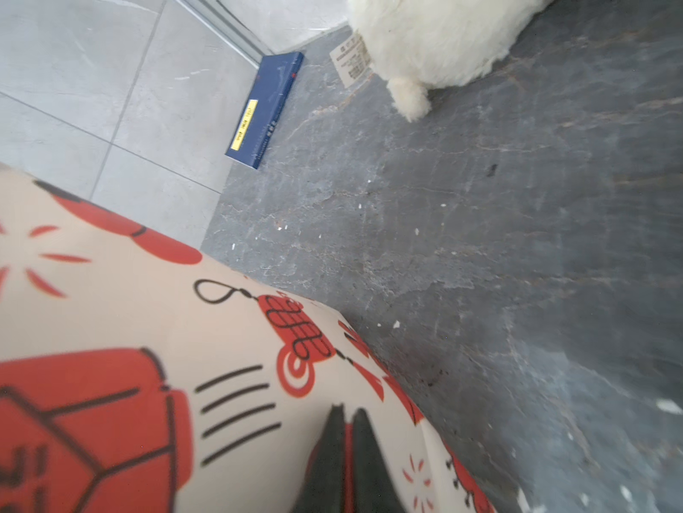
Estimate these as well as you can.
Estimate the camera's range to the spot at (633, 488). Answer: About 11.6 cm.
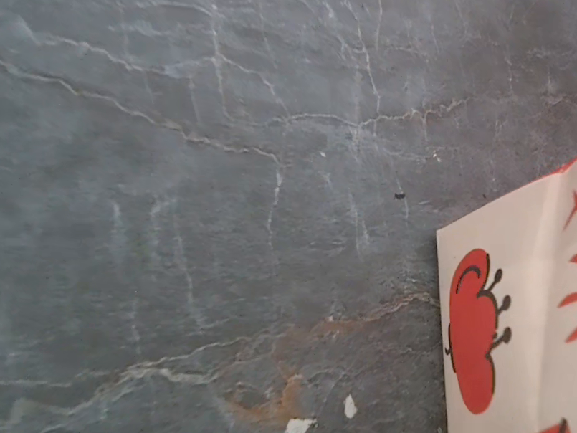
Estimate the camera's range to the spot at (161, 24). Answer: About 14.7 cm.
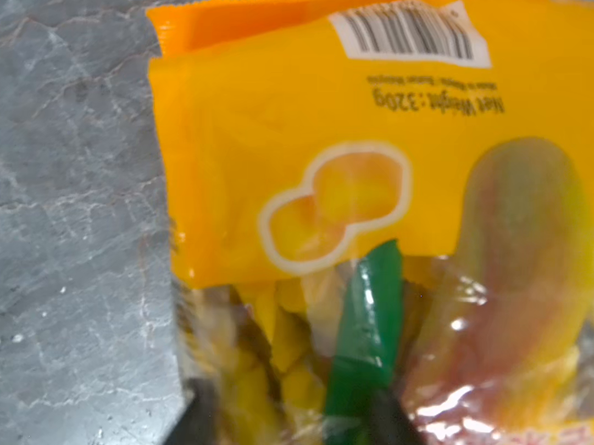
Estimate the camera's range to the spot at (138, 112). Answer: About 13.5 cm.
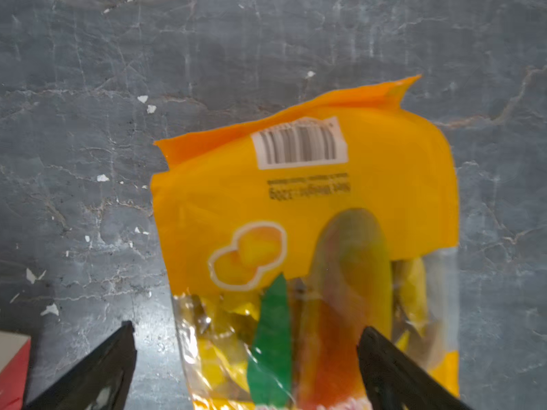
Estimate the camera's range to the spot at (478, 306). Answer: About 21.5 cm.
